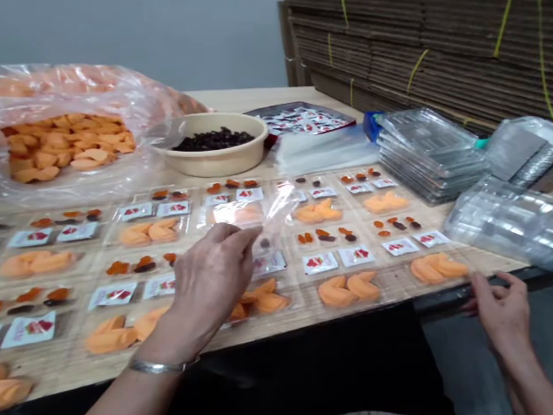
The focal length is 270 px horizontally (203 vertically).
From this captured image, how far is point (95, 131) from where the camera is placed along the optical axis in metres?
0.777

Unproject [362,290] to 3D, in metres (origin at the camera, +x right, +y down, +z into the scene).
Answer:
(0.115, 0.148, 0.345)

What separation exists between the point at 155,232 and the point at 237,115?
1.411 feet

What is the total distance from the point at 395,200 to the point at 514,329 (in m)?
0.325

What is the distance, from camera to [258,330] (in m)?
0.338

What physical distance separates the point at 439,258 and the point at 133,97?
0.670m

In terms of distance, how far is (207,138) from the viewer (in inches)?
28.83

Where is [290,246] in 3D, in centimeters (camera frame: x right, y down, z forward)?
(2.4, 8.3, 43.7)

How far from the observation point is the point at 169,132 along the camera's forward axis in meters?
0.598

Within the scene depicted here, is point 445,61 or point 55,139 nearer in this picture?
point 445,61

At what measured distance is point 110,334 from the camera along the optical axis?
0.353 meters

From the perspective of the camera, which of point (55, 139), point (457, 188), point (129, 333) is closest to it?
point (129, 333)

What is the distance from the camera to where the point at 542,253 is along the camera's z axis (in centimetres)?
32.9

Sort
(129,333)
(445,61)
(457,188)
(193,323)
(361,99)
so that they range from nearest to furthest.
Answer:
(193,323)
(129,333)
(457,188)
(445,61)
(361,99)

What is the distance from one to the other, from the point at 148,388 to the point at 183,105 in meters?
0.743

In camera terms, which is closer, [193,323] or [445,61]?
[193,323]

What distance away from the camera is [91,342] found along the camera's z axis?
35.6 centimetres

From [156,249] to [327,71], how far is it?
0.938 meters

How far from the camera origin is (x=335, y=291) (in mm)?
343

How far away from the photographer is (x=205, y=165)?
24.00 inches

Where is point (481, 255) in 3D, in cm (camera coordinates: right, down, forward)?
(32.7, 10.2, 37.1)

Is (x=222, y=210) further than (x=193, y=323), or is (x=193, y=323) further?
(x=222, y=210)

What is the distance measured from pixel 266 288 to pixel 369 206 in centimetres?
26.9
